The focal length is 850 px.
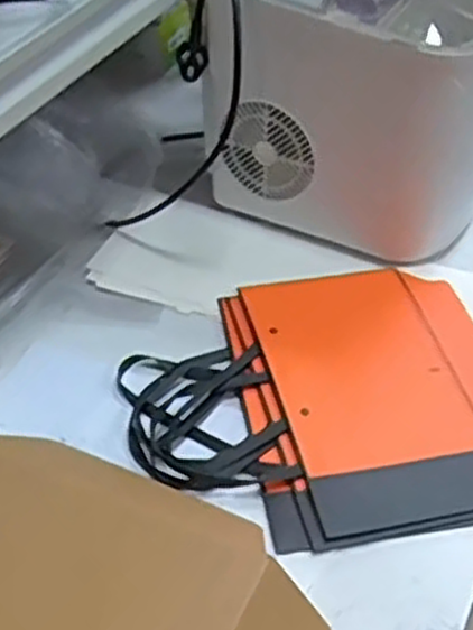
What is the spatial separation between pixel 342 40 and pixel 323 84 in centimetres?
5.3

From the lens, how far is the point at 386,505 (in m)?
0.699

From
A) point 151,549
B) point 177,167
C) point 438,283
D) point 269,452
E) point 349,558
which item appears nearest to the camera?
point 151,549

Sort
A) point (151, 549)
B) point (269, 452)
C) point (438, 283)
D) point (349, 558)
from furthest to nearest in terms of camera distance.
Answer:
point (438, 283), point (269, 452), point (349, 558), point (151, 549)

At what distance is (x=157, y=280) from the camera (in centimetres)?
92.4

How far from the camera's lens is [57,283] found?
3.032ft

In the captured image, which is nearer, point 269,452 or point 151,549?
point 151,549

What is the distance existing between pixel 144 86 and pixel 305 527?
2.621ft

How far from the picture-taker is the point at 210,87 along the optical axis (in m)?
0.938

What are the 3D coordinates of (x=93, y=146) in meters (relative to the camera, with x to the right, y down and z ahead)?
(-0.169, -0.198, 1.045)

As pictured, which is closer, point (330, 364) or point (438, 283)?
point (330, 364)

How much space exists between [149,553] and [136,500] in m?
0.063

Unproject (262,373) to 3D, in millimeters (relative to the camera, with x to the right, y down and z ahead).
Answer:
(25, 56, 807)

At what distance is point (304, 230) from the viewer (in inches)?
38.32

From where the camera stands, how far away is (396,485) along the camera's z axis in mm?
714

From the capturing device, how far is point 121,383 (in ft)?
2.640

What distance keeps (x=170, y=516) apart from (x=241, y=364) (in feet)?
0.800

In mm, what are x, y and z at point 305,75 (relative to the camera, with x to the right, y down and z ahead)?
(66, -226, 842)

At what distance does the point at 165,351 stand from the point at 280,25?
320 millimetres

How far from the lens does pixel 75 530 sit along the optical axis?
1.907 ft

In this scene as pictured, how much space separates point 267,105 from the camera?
888 mm

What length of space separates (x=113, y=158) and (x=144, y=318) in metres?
0.248
